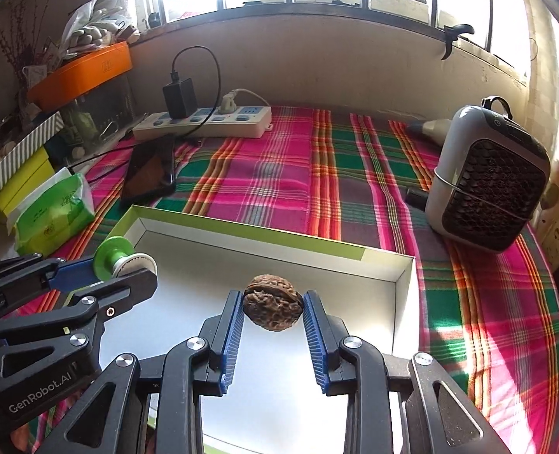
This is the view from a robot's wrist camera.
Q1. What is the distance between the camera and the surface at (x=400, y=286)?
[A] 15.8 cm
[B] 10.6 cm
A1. A

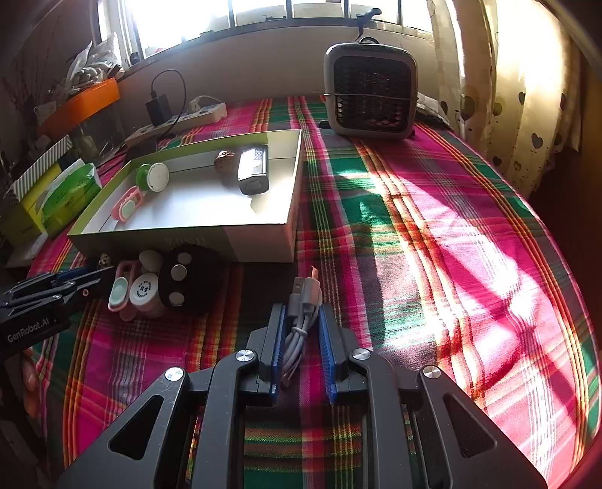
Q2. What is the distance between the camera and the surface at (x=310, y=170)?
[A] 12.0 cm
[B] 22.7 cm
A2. B

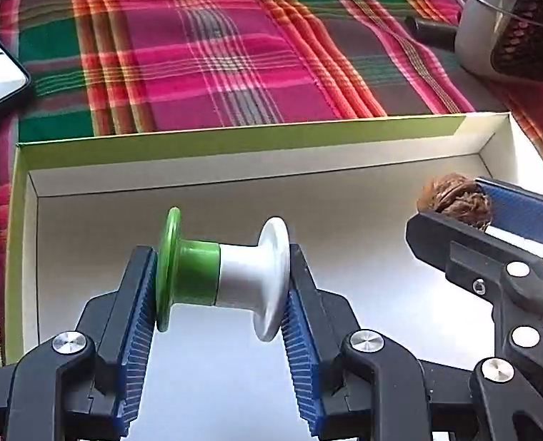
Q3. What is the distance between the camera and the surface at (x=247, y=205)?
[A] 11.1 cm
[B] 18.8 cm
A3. B

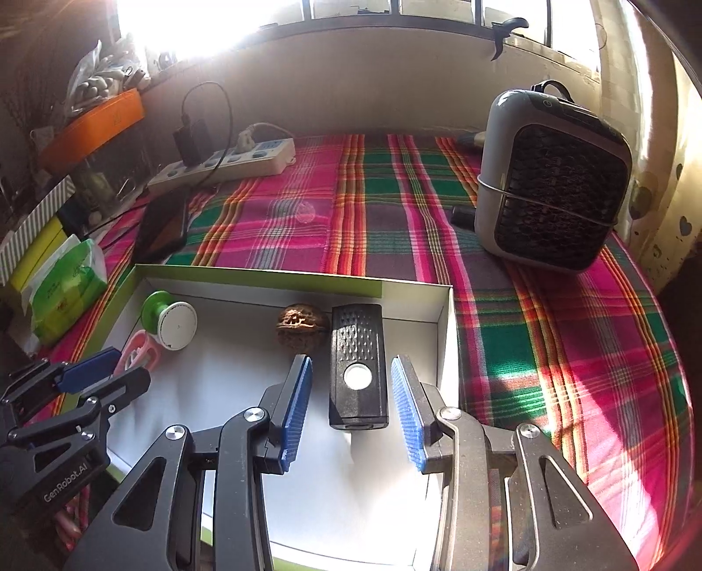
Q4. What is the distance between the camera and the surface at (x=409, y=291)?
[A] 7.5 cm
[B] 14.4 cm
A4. B

